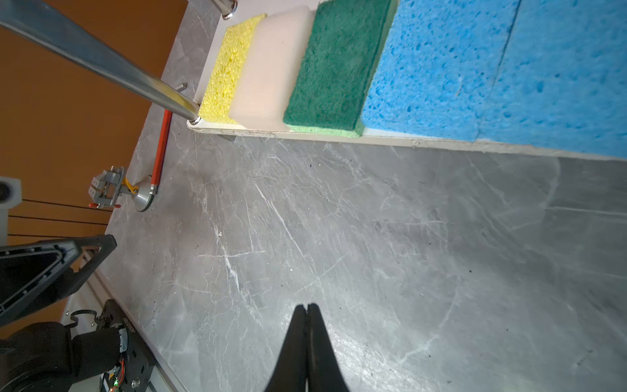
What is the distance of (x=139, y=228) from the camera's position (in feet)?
1.531

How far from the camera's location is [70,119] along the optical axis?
49.3 cm

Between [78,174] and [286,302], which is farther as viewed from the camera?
[78,174]

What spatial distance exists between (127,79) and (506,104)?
354 millimetres

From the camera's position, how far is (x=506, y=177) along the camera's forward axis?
182 millimetres

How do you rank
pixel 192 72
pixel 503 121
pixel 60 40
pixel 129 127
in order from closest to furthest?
pixel 503 121, pixel 60 40, pixel 192 72, pixel 129 127

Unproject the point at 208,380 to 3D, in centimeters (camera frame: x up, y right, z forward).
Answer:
(-23.3, -13.0, 29.0)

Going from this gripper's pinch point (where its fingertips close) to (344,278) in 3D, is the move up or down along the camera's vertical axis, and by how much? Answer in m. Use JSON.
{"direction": "down", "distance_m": 0.034}

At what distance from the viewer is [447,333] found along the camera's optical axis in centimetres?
17.9

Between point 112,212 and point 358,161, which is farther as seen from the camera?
point 112,212

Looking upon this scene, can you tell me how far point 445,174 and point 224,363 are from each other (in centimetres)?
33.1

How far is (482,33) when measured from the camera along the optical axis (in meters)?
0.144

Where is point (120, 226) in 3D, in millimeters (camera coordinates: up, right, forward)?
(-75, -431, 510)

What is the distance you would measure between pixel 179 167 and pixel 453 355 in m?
0.485

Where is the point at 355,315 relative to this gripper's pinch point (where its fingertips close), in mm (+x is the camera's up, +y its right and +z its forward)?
(-63, 47, 121)

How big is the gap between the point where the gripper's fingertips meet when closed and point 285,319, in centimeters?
18.3

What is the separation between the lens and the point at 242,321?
0.283 m

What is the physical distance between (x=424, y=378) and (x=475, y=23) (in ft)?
0.823

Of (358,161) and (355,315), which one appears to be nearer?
(355,315)

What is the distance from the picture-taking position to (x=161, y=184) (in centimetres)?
45.9

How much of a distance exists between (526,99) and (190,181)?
443 millimetres

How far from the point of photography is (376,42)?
18.1 cm

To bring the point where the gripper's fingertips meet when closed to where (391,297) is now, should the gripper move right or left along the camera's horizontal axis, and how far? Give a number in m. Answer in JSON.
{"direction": "right", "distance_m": 0.078}

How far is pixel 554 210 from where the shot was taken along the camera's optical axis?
0.538ft

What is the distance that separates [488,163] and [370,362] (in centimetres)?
19.6

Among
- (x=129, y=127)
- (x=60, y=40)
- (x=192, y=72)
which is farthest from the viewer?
(x=129, y=127)

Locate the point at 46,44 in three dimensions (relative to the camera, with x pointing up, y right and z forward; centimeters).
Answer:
(12.7, -24.0, 20.2)
